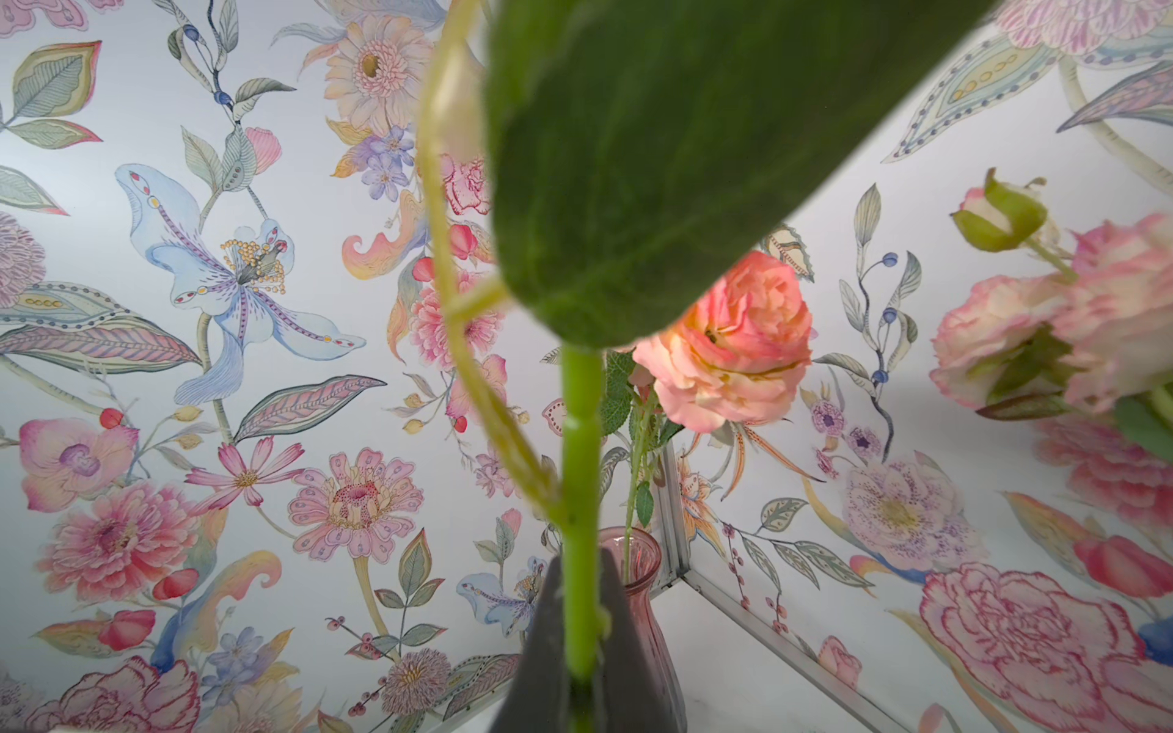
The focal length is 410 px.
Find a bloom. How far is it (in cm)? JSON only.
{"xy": [348, 502], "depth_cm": 52.3}
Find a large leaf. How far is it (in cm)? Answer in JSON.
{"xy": [295, 408], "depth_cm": 49.1}
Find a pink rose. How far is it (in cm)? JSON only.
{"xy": [1052, 650], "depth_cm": 32.5}
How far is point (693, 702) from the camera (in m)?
0.50
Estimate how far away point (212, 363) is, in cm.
45.5
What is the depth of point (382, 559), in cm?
54.6
